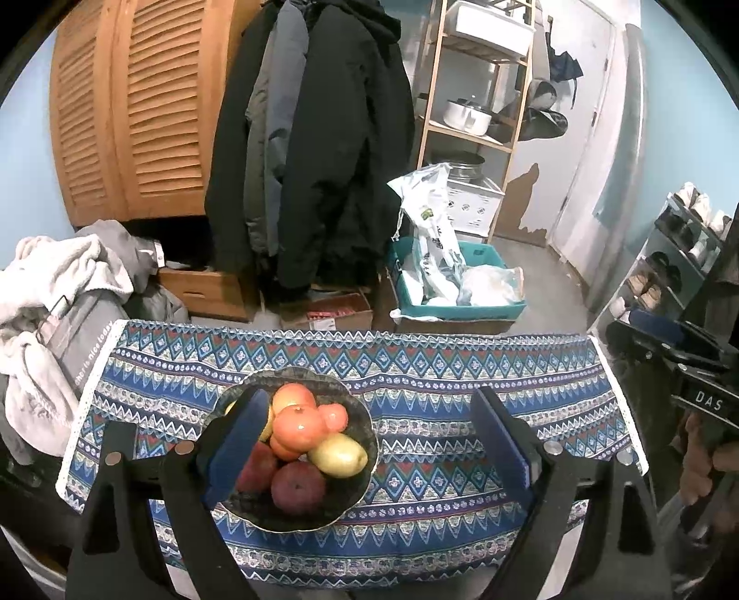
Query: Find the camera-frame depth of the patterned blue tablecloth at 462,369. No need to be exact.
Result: About 19 in.
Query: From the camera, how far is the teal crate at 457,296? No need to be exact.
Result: About 27 in.
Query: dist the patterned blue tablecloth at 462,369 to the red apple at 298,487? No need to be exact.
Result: About 13 in.
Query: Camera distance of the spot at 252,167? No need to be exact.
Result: About 20 in.
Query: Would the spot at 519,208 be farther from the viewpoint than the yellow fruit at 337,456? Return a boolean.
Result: True
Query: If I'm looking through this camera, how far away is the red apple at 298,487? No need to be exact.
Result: About 11 in.
